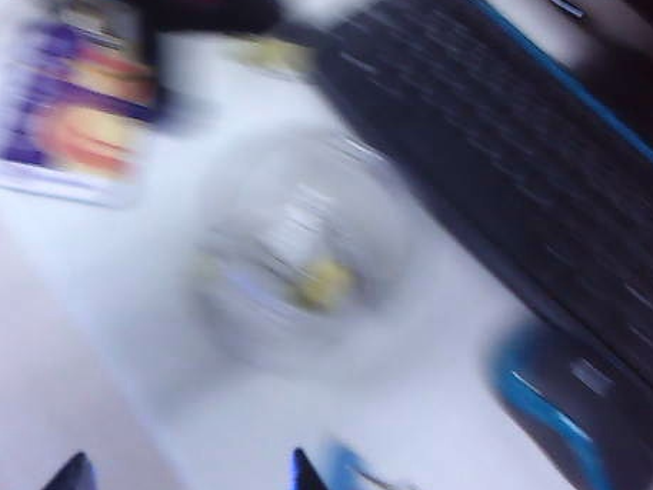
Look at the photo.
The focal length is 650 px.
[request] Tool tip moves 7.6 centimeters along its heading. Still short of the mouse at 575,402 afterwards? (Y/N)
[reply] Y
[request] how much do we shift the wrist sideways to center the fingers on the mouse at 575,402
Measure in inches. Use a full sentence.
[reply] To line the gripper up with the mouse at 575,402, it needs to move 5.9 inches right.
